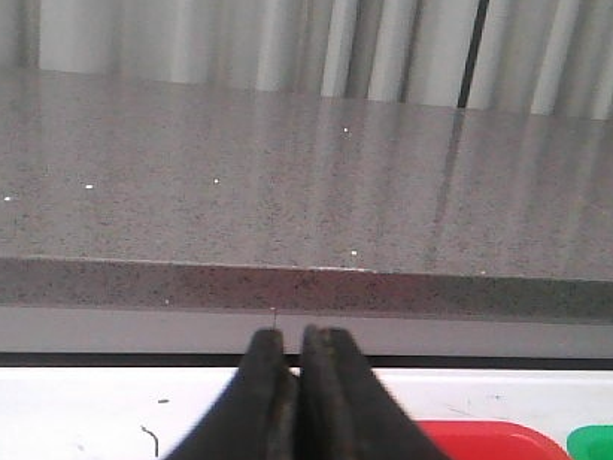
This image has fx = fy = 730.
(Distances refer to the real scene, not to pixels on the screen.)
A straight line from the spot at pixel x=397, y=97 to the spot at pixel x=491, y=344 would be 26.6 inches long.
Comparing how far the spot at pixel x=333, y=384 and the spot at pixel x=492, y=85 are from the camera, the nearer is the spot at pixel x=333, y=384.
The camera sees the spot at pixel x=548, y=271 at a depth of 25.2 inches.
